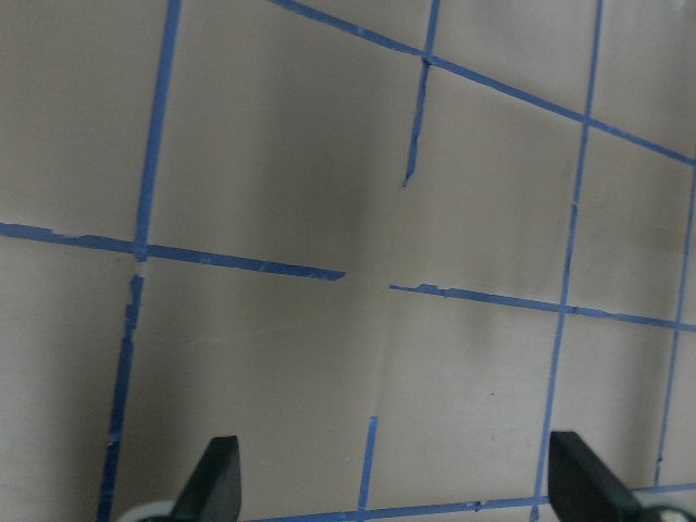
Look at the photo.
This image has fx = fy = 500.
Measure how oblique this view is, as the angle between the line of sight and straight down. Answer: 26°
